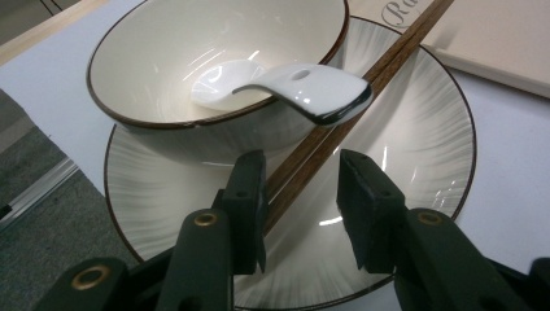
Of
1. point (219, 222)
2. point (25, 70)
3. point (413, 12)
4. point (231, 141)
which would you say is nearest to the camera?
point (219, 222)

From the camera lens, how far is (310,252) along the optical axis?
0.13m

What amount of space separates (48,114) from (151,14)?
142 millimetres

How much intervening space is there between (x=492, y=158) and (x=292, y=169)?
0.12 meters

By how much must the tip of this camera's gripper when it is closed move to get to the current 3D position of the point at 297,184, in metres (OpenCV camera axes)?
(-0.001, 0.003, -0.012)

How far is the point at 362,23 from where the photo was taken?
17.8cm

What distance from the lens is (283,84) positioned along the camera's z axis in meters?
0.08

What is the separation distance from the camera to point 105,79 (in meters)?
0.12

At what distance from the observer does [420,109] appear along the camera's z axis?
153mm

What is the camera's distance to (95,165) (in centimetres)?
18.8

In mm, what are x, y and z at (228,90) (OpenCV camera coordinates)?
(-26, -37, 159)

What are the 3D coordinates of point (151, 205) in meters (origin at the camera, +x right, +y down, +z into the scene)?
(-0.064, 0.026, 0.145)

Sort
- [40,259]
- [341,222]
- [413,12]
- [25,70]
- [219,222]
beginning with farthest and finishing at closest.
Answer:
1. [40,259]
2. [25,70]
3. [413,12]
4. [341,222]
5. [219,222]

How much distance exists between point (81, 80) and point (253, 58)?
0.560 ft

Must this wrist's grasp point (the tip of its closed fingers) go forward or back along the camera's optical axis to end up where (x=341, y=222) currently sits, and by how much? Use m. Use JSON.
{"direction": "forward", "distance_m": 0.020}

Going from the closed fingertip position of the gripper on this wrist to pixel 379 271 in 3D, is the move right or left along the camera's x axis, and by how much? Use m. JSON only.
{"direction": "right", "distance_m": 0.019}

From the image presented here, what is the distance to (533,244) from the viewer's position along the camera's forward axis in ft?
0.41

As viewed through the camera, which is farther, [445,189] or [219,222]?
[445,189]

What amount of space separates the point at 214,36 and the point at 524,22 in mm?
218

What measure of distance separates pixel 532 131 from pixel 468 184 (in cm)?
8.4

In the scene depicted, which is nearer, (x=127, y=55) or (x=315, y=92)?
(x=315, y=92)

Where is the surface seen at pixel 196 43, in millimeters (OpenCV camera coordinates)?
(-45, -65, 162)

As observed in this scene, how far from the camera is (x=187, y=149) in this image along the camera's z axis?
0.10m

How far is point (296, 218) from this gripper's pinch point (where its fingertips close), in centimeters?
3.6

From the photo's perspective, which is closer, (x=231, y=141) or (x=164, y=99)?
(x=231, y=141)

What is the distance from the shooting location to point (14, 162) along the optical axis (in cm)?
97.7
